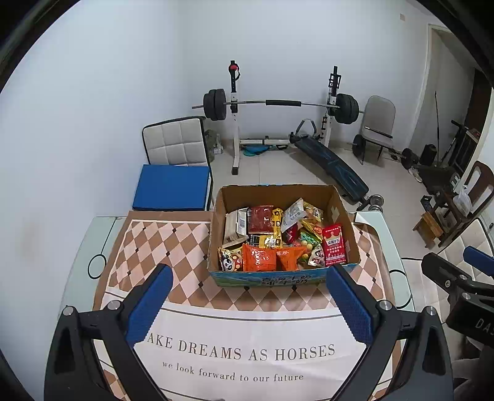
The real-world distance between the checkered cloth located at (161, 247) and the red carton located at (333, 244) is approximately 49.7 centimetres.
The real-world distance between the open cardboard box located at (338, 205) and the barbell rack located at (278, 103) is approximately 145.1 centimetres.
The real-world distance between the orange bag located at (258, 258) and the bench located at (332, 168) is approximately 152.8 centimetres.
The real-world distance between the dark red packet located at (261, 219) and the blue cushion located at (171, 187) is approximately 70.0 centimetres.
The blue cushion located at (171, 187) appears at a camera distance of 100.9 centimetres.
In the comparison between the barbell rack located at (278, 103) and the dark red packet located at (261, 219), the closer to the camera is the dark red packet.
